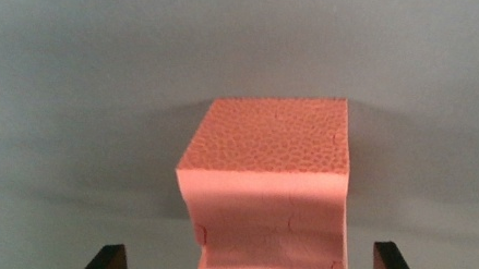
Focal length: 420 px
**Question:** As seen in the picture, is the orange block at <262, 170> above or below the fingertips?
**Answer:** In the picture, the orange block at <262, 170> is above the fingertips.

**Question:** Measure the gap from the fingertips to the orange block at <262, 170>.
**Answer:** Something like 42 mm.

